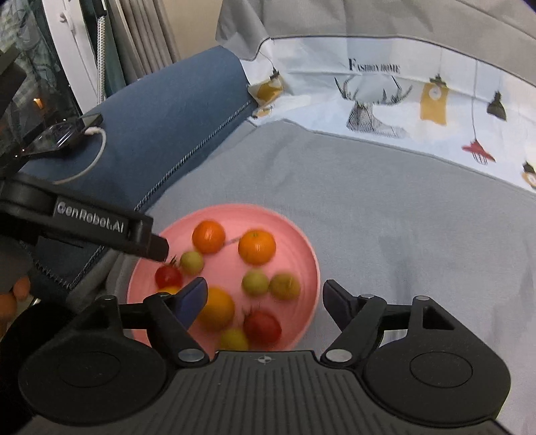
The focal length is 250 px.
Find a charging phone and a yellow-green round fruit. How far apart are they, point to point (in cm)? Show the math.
Charging phone: pixel (60, 136), depth ≈ 22.9 cm
Yellow-green round fruit: pixel (285, 287), depth ≈ 22.3 cm
Gap in the image plane ≈ 33.4 cm
Depth gap = 22.9 − 22.3 = 0.6 cm
Total distance = √(gap in the image plane² + depth gap²) = √(33.4² + 0.6²) = 33.4 cm
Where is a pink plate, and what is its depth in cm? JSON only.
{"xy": [224, 271], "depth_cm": 26.3}
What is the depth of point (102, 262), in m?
0.263
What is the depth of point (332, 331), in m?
0.209
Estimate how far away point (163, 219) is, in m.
0.314
